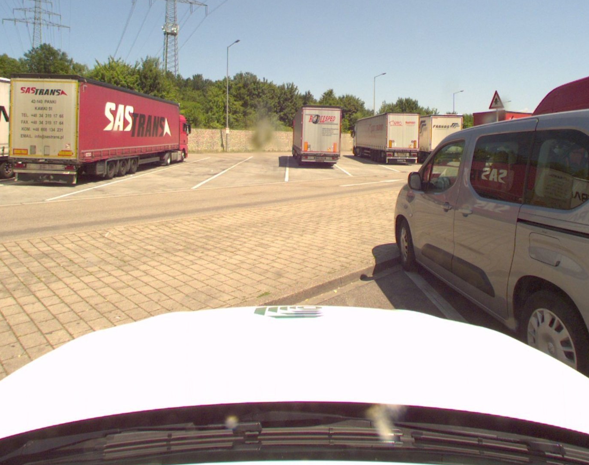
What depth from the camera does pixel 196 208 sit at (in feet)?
33.4

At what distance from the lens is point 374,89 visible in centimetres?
6648

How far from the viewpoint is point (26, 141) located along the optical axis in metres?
14.5

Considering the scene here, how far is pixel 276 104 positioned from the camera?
56.3 metres

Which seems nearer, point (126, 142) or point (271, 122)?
point (126, 142)

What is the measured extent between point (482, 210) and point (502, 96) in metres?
15.4

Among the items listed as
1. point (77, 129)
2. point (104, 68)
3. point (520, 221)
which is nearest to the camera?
point (520, 221)

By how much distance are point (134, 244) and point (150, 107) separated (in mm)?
17728

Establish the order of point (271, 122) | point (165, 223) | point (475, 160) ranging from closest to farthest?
point (475, 160) → point (165, 223) → point (271, 122)

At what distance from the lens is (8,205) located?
11300mm

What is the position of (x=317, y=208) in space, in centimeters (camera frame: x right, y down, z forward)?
(51, -54, 943)

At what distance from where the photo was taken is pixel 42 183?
1604 cm

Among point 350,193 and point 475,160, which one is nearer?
point 475,160

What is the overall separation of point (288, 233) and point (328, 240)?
0.79 meters

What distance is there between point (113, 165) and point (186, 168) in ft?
21.5

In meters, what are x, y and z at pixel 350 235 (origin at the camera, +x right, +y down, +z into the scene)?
(0.90, 0.03, 6.96)

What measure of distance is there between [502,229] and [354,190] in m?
11.4

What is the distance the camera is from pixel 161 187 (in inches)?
615

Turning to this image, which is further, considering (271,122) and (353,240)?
(271,122)

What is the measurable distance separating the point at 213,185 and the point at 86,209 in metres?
6.90

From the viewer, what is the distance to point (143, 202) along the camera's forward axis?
11497 millimetres

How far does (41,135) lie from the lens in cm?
1443

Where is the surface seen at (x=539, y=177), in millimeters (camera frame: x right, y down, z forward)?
(1725, -392, 2989)
